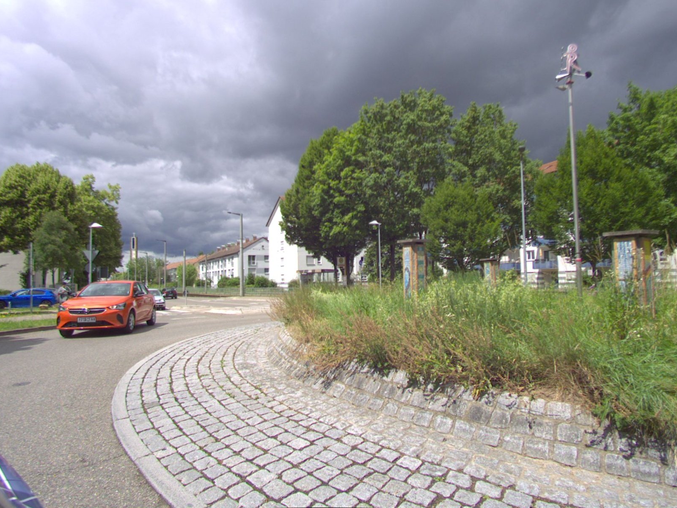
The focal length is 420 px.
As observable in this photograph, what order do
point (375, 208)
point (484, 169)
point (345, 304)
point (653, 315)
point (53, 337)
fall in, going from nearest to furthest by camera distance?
point (653, 315), point (345, 304), point (53, 337), point (484, 169), point (375, 208)

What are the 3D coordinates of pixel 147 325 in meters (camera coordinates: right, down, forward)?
(-5.49, 2.01, 12.02)

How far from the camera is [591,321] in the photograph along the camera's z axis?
4596 millimetres

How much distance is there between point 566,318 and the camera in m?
4.59

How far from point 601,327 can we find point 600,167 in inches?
720

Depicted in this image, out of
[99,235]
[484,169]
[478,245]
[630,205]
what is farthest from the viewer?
[99,235]

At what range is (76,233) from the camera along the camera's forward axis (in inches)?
1571

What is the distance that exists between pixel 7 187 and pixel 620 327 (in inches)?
1925

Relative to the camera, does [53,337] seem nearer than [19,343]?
No

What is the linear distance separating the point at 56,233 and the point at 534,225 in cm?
3987

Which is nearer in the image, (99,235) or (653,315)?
(653,315)

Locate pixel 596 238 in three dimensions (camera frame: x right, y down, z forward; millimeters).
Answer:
(11911, -699, 19785)

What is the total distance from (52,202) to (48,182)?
2160mm

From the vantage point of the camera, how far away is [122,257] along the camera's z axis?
59.6 meters

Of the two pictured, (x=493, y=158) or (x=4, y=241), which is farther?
(x=4, y=241)

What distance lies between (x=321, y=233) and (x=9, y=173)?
32.4 meters

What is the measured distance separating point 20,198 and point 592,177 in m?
46.4

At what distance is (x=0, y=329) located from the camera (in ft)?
36.5

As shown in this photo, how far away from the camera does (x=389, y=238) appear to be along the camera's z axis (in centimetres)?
3334

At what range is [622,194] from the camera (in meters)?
19.8

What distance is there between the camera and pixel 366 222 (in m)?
33.7

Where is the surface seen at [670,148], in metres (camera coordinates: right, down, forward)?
(19.11, -5.91, 24.72)

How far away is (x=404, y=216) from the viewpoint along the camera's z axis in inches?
1262
